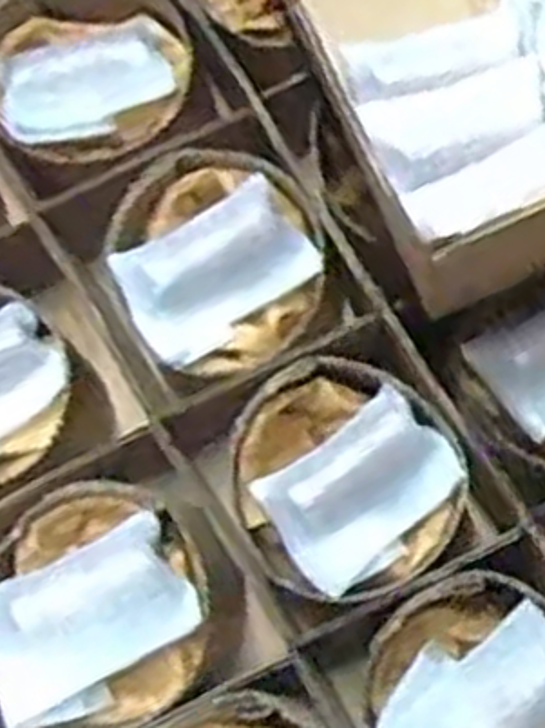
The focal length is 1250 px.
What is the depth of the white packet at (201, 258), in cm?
47.2
